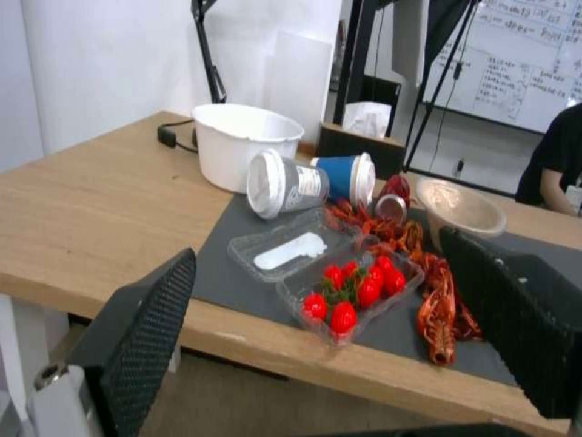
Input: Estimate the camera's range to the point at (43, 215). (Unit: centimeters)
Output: Roughly 38.2 cm.
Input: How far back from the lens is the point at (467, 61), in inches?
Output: Roughly 93.7 in.
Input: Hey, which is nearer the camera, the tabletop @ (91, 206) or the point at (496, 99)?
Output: The tabletop @ (91, 206).
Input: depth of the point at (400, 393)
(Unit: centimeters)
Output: Roughly 28.6 cm.
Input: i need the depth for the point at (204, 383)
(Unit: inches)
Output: Roughly 43.5 in.
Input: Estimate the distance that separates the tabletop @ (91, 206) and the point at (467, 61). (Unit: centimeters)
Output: Roughly 277.5 cm.
